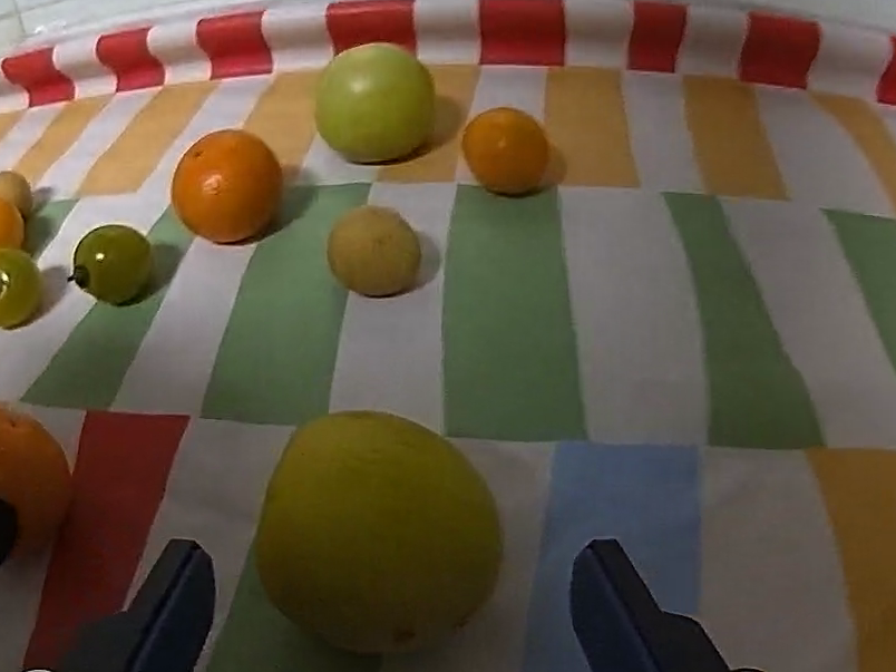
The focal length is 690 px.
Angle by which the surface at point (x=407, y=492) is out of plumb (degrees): 71
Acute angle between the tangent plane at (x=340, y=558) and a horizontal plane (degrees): 36
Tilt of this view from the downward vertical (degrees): 43
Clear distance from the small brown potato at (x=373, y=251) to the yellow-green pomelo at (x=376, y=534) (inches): 3.1
